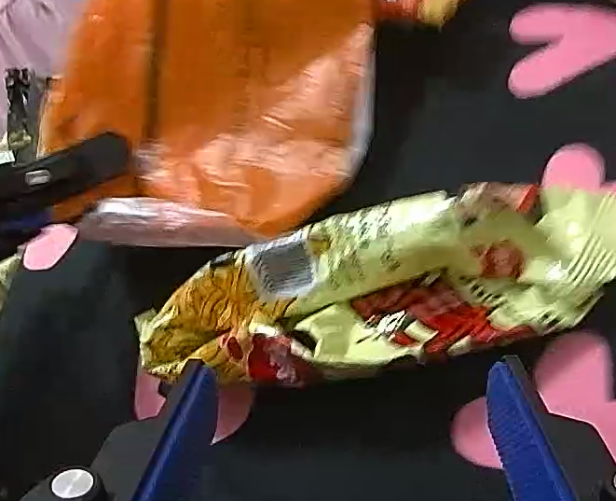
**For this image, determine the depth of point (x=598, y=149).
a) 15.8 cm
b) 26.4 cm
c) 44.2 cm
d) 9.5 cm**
a) 15.8 cm

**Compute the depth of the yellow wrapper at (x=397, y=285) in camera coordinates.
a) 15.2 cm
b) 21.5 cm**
a) 15.2 cm

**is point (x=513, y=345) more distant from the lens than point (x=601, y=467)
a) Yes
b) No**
a) Yes

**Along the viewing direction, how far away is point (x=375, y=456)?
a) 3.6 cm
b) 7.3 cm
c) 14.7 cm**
c) 14.7 cm

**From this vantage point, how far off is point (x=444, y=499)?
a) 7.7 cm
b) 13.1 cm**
b) 13.1 cm

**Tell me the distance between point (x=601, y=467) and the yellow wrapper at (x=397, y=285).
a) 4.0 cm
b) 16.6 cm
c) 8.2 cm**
c) 8.2 cm

